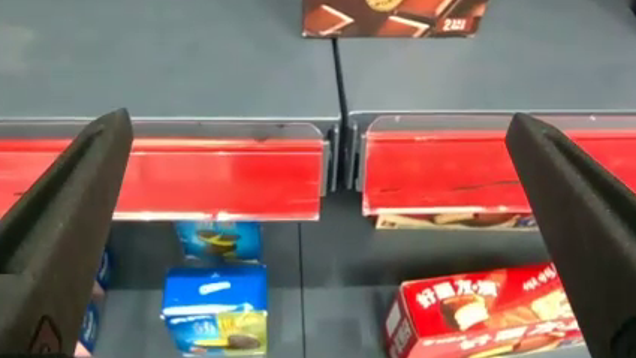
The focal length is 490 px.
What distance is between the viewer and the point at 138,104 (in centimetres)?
21.2

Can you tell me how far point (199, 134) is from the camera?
0.679ft

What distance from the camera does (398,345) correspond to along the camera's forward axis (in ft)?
1.694

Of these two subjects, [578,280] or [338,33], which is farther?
[338,33]

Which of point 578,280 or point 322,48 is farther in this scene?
point 322,48

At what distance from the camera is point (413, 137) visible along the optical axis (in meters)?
0.211

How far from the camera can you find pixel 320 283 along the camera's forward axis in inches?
23.39

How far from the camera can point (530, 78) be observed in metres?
0.233

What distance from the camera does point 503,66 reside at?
237 millimetres

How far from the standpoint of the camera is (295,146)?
0.208 metres

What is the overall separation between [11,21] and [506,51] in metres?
0.253

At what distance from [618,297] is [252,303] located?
383 mm

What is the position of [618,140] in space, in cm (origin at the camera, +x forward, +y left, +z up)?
(21.9, -13.0, 1.7)

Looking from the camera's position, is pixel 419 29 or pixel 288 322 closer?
pixel 419 29

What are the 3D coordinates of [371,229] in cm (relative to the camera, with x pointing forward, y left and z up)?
(63.5, -6.6, -6.4)

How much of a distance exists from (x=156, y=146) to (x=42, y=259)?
0.433 feet

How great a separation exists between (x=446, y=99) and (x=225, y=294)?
11.72 inches
